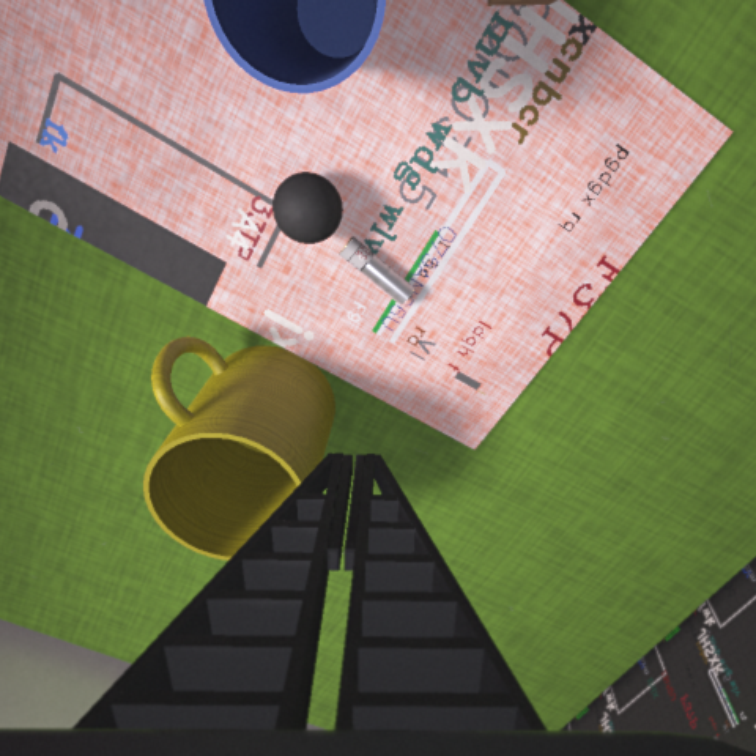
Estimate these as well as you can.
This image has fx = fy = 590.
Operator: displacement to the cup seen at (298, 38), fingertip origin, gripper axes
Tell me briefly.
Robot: 40 mm left, 110 mm up and 220 mm forward.
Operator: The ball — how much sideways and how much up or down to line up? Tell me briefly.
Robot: Jog 39 mm left and 29 mm up.
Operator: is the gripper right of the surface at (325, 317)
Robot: Yes.
